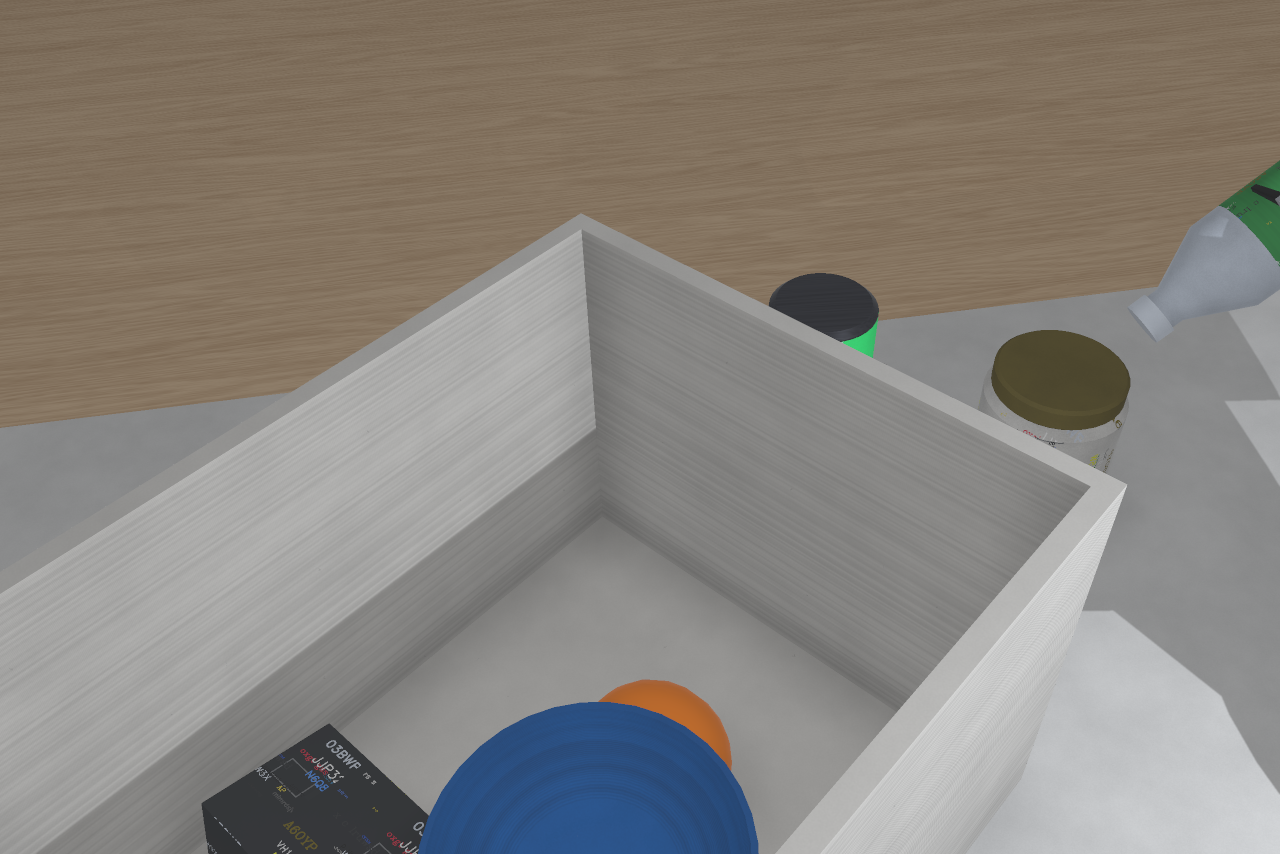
- whats closer to the camera the bottle at (x=1219, y=262) or the spot at pixel (x=841, y=205)
- the bottle at (x=1219, y=262)
- Is it more than 50 inches from the camera to the spot at pixel (x=289, y=823)?
- no
- Estimate, in the real 3D scene, the distance from the spot at pixel (x=289, y=823) to the bottle at (x=1219, y=262). [inches] Roughly is fine. Write numbers in words.
- twenty-five inches
- Give the 3D distance separating the spot at pixel (x=1204, y=174) and the spot at pixel (x=598, y=300). [inches] Roughly is fine. Write numbers in words.
- ninety-four inches
